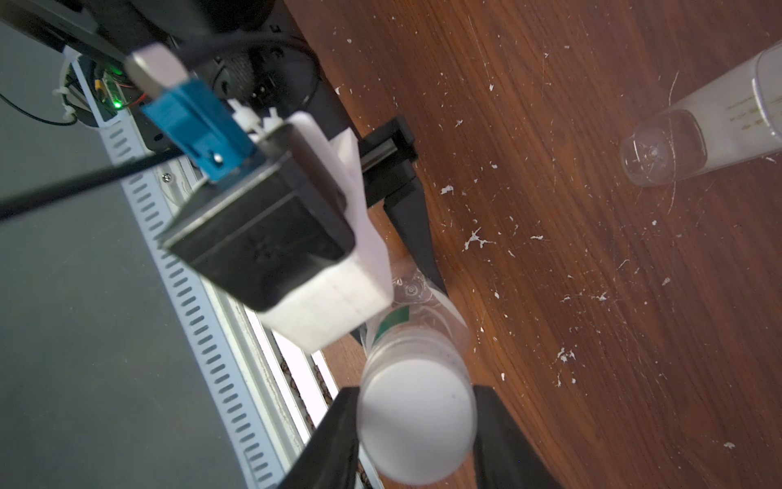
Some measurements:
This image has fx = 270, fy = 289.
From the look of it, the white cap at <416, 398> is eight centimetres from the camera.
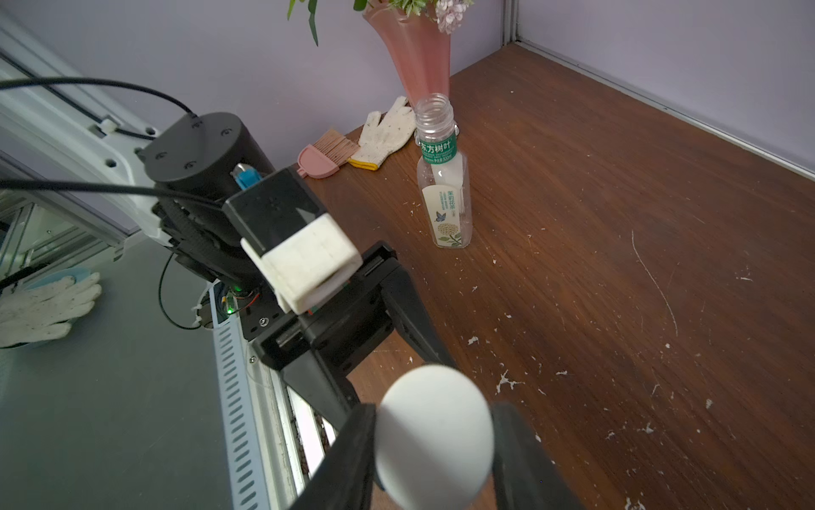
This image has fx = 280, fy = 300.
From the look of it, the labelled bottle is thirty-three centimetres from the camera.
